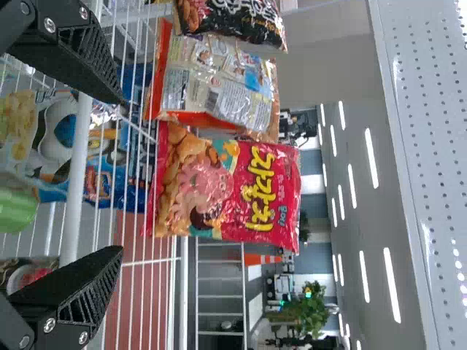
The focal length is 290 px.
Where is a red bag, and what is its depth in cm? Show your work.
Pixel: (230, 189)
Endpoints: (155, 178), (299, 194)
Size in pixels = sqrt((299 - 155)^2 + (194 - 178)^2) = 145 px
True size ≈ 21.9 cm
Depth = focal length * true size / size in pixels = 290 * 21.9 / 145 = 43.8 cm
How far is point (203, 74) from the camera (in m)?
0.418
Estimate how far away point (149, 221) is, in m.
0.388
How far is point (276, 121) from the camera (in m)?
0.468
